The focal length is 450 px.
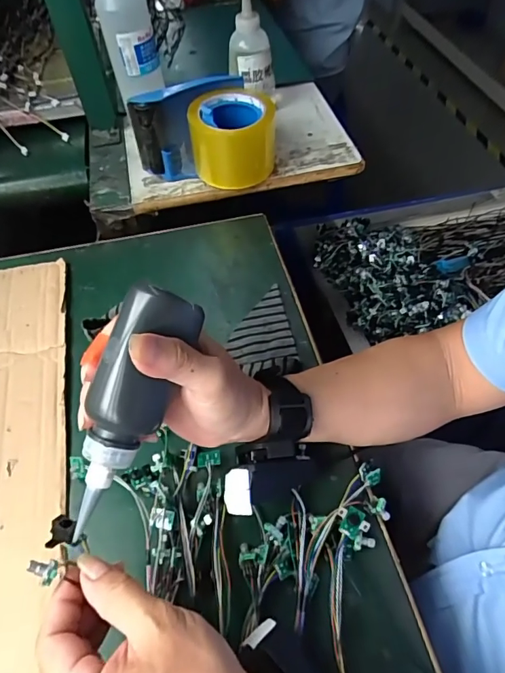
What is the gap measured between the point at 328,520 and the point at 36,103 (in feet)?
2.194

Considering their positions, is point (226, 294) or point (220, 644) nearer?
point (220, 644)

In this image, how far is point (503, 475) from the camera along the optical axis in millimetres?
430

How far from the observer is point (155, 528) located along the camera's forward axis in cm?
34.4

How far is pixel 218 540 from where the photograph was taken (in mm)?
341

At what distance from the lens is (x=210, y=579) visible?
0.325 metres

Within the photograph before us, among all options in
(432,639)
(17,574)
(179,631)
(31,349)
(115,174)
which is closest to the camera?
(179,631)

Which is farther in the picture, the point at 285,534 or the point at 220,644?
the point at 285,534

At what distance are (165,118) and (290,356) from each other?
348mm

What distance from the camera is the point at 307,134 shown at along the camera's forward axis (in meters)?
0.631

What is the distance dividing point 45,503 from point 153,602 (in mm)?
170

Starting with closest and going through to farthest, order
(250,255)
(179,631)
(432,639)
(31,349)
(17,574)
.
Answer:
(179,631) < (17,574) < (432,639) < (31,349) < (250,255)

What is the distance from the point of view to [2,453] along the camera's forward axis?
0.387 m

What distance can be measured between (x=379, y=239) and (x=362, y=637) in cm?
58.4

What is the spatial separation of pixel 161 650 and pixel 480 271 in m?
0.706

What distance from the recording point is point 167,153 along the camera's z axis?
0.551 metres

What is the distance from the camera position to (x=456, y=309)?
0.606m

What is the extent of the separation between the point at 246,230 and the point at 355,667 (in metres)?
0.443

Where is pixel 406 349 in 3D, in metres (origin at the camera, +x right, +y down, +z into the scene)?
(0.134, 0.012, 0.392)

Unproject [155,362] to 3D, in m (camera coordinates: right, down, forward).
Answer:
(-0.052, 0.014, 0.240)

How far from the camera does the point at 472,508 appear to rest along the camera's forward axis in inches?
16.50

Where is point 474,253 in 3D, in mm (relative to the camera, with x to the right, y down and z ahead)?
(386, -144, 782)

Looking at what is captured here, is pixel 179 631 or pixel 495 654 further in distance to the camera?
pixel 495 654
